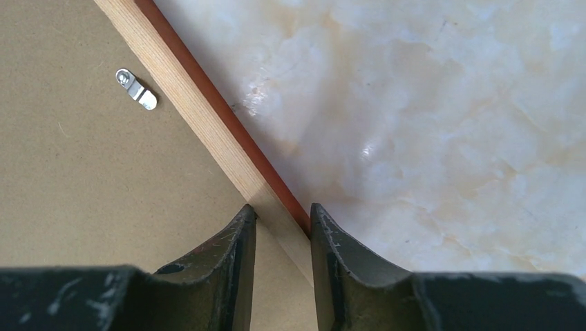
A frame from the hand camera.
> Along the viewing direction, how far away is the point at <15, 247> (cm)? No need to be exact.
20
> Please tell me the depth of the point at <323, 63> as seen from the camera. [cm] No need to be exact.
13
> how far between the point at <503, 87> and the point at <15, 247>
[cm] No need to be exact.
31
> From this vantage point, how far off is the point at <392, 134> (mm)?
140
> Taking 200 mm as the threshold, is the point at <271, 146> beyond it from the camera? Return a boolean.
false
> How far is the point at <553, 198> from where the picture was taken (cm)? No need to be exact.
14
